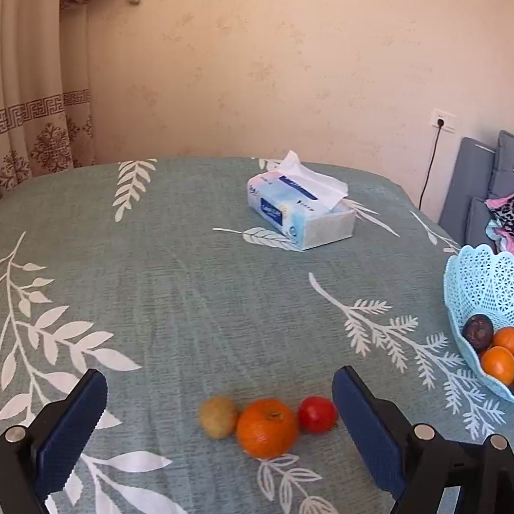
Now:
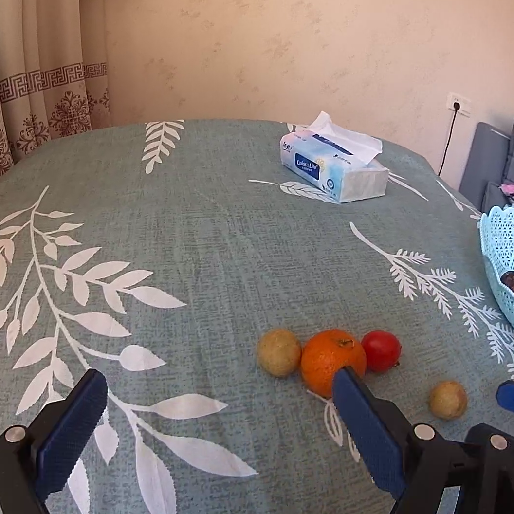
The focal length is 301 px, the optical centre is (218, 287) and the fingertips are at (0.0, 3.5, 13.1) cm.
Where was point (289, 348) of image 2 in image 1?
[225, 417]
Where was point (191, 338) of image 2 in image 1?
[144, 400]
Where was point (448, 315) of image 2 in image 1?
[402, 368]
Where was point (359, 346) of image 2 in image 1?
[289, 418]
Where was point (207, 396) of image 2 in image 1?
[155, 454]
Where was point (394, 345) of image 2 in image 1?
[331, 410]
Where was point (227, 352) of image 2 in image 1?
[174, 414]
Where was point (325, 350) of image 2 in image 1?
[255, 422]
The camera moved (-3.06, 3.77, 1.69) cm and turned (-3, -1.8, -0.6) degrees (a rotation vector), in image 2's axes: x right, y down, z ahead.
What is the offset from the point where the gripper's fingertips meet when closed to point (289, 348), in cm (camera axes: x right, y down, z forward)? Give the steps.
Match in image 1: (225, 417)
Lens distortion: small
With the camera's turn undone = (225, 417) rotated by (3, 1.8, 0.6) degrees = (233, 399)
Disparity in x = 233 - 289 = -56 px
Pixels from centre = 233 - 218 = 15 px
Depth = (focal length * move right - pixels from centre * move ahead) / disparity = (301 * (-3.06) - 15 * 1.69) / (-56) = (-921.06 - 25.35) / (-56) = -946.41 / (-56) = 16.9 cm
Right of the camera ~ 4.1 cm
Down from the camera ~ 3.6 cm
Offset = (right, down, depth) - fingertips = (4.1, 3.6, 16.9) - (0.0, 3.5, 13.1) = (4.1, 0.1, 3.8) cm
Would the fingertips close on that exact spot? no
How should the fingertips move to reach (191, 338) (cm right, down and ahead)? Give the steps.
Match in image 1: (144, 400)
Lens distortion: too large to triangulate
Estimated depth ~ 18.9 cm
Right of the camera = (x - centre x) * depth / focal length = (191 - 218) * 18.9 / 301 = -1.7 cm
Down from the camera = (y - centre y) * depth / focal length = (338 - 287) * 18.9 / 301 = 3.2 cm
Offset = (right, down, depth) - fingertips = (-1.7, 3.2, 18.9) - (0.0, 3.5, 13.1) = (-1.7, -0.3, 5.8) cm
Would the fingertips close on that exact spot? no
